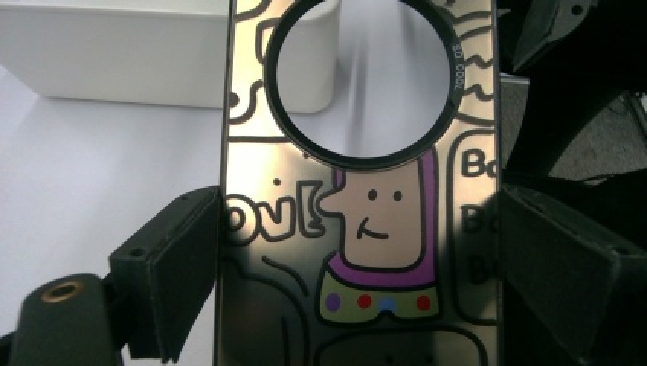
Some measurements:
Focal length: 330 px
<question>Would the case at pixel <359, 229> be more than 7 inches from the camera in this shot?</question>
<answer>No.</answer>
<question>Quick one: the surface at <487, 260> nearer the lens than the surface at <63, 84>?</question>
<answer>Yes.</answer>
<question>Which of the surface at <290, 159> or the surface at <63, 171> is the shorter distance from the camera?</question>
<answer>The surface at <290, 159>.</answer>
<question>Check whether the distance from the camera to the surface at <412, 226> exceeds 2 inches.</question>
<answer>Yes.</answer>
<question>How far away does the surface at <55, 226> sit from the point where this was shot in inches?</question>
<answer>About 9.1 inches.</answer>
<question>Tell me how far into the scene the surface at <476, 55> sits, measured from the camera. Report lengths in inches.</question>
<answer>About 3.4 inches.</answer>
